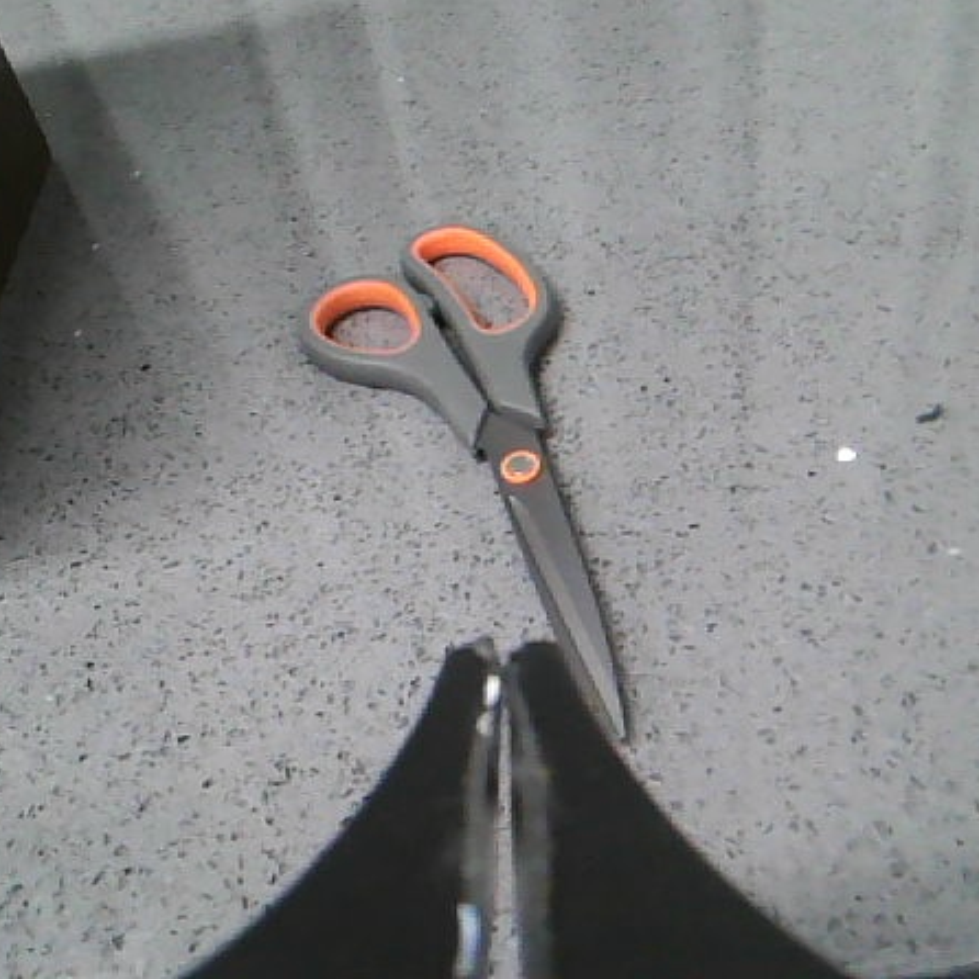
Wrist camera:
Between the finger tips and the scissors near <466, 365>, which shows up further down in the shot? the finger tips
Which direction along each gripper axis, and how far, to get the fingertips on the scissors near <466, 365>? left 0.008 m; down 0.026 m; forward 0.216 m
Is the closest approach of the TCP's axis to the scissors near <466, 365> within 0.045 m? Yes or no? yes
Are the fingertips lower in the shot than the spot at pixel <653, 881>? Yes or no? no
